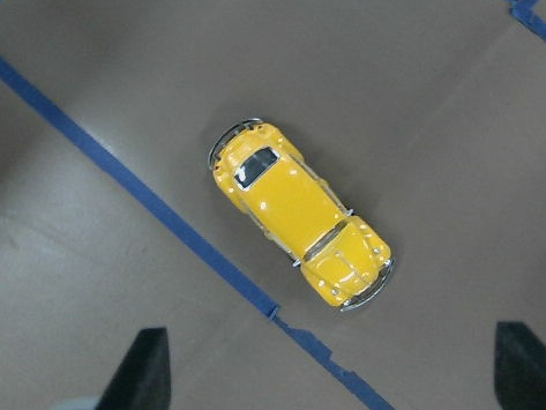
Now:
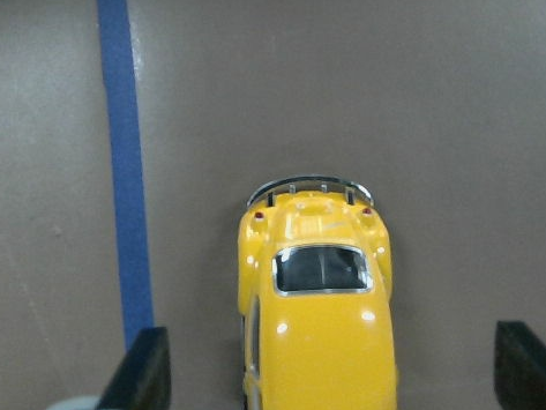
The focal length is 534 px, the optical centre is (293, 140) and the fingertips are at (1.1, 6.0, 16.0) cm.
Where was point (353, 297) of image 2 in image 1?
[279, 165]
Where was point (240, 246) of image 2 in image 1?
[221, 188]
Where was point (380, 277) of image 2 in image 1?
[286, 150]
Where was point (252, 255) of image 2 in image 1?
[228, 187]
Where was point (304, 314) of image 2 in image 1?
[266, 190]
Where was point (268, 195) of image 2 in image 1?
[215, 156]
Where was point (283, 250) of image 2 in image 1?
[236, 171]
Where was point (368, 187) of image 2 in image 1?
[255, 115]
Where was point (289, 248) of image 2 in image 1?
[239, 168]
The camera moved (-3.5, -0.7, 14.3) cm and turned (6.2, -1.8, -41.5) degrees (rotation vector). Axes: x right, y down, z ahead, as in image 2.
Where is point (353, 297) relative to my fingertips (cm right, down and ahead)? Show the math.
Same point in image 1: (279, 165)
Lens distortion: small
Without the rotation = (279, 165) rotated by (-6.2, 1.8, 41.5) degrees = (261, 208)
Shift in x = 261 - 353 = -92 px
Pixels from centre = 261 - 293 = -32 px
Depth = (focal length * move right - pixels from centre * move ahead) / shift = (534 * (-3.5) - (-32) * 14.3) / (-92) = (-1869 - (-457.6)) / (-92) = -1411.4 / (-92) = 15.3 cm
Right of the camera = (x - centre x) * depth / focal length = (353 - 293) * 15.3 / 534 = 1.7 cm
Down from the camera = (y - centre y) * depth / focal length = (297 - 140) * 15.3 / 534 = 4.5 cm
From the fingertips = (right, down, depth) - fingertips = (1.7, 4.5, 15.3) - (1.1, 6.0, 16.0) = (0.6, -1.5, -0.7) cm
Between the fingers? maybe
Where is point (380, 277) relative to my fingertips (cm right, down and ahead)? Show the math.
Same point in image 1: (286, 150)
Lens distortion: small
Without the rotation = (286, 150) rotated by (-6.2, 1.8, 41.5) degrees = (276, 202)
Shift in x = 276 - 380 = -104 px
Pixels from centre = 276 - 293 = -17 px
Depth = (focal length * move right - pixels from centre * move ahead) / shift = (534 * (-3.5) - (-17) * 14.3) / (-104) = (-1869 - (-243.1)) / (-104) = -1625.9 / (-104) = 15.6 cm
Right of the camera = (x - centre x) * depth / focal length = (380 - 293) * 15.6 / 534 = 2.5 cm
Down from the camera = (y - centre y) * depth / focal length = (277 - 140) * 15.6 / 534 = 4.0 cm
From the fingertips = (right, down, depth) - fingertips = (2.5, 4.0, 15.6) - (1.1, 6.0, 16.0) = (1.4, -2.0, -0.4) cm
Between the fingers? no
